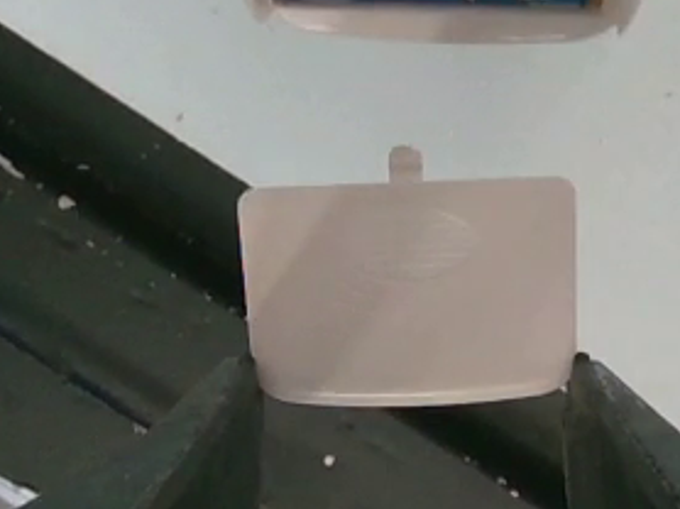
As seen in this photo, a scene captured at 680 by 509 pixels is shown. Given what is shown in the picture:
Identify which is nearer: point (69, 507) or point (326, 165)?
point (69, 507)

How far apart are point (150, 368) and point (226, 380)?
0.230m

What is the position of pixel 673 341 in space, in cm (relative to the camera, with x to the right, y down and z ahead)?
(11.1, 2.9, 30.9)

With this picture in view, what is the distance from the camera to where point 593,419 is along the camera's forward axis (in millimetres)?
117

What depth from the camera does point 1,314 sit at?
14.22 inches

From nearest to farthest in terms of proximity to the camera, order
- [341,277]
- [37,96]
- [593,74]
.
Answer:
1. [341,277]
2. [593,74]
3. [37,96]

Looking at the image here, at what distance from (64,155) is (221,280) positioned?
0.232ft

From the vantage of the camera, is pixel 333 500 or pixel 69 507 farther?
pixel 333 500

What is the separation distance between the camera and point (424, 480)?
0.346 m

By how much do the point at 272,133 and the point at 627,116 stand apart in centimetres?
11.4

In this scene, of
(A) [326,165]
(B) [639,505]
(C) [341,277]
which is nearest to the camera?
(B) [639,505]

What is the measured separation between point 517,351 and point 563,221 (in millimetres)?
22

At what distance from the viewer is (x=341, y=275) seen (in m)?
0.145

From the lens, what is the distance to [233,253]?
0.341 m

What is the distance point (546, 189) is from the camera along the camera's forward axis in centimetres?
14.4

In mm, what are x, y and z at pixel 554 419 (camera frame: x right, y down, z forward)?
(76, 58, 333)

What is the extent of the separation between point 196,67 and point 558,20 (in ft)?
0.680

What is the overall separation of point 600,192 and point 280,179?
105mm

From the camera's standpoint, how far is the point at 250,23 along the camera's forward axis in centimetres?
30.7

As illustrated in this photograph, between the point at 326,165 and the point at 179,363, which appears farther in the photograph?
the point at 179,363

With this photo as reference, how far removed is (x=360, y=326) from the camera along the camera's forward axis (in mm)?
147

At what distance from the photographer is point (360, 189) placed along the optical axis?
142mm

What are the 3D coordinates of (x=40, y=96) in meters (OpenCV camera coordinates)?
(-0.102, -0.054, 0.339)
